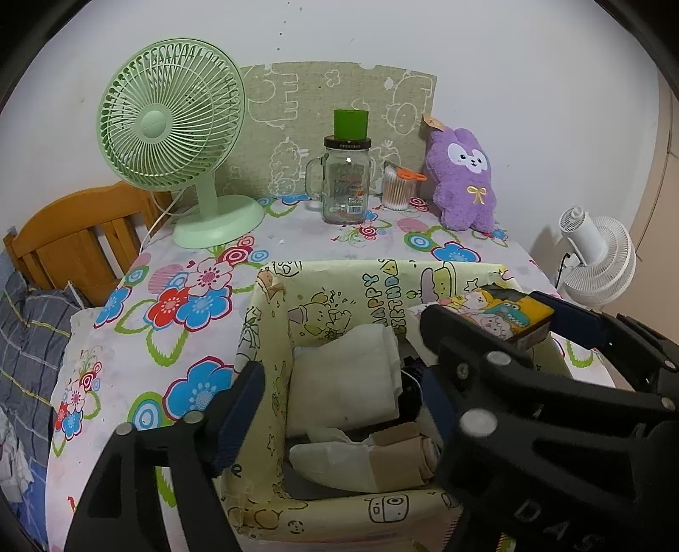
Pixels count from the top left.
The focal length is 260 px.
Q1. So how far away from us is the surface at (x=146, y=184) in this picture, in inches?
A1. The surface at (x=146, y=184) sits about 10.1 in away.

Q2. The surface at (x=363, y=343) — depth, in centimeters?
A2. 17.2 cm, roughly.

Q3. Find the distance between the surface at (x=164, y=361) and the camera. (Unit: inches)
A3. Its depth is about 8.6 in.

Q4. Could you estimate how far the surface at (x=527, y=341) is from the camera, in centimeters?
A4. That's 10.9 cm.

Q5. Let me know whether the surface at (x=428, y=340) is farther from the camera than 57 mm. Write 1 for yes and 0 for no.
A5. 1

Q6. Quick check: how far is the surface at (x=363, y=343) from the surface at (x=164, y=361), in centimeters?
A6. About 20.6 cm, straight-line.

